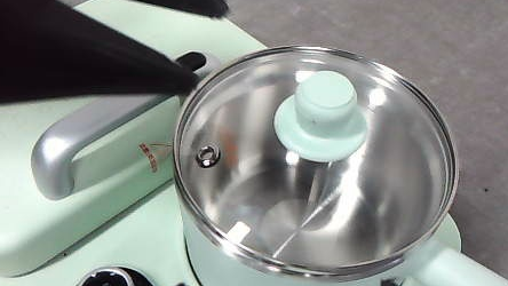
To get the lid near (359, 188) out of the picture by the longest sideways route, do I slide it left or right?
Left
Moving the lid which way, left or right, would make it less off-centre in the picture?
Left
